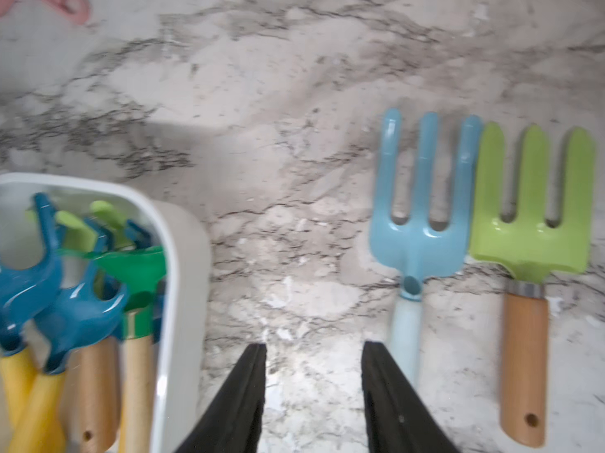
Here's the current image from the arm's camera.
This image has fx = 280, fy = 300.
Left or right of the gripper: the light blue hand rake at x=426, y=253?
Right

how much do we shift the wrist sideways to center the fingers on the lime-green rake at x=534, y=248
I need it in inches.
Right by 5.6 inches

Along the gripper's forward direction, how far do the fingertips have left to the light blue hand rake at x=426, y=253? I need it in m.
0.088 meters

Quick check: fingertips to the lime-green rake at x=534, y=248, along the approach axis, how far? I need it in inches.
3.3 inches

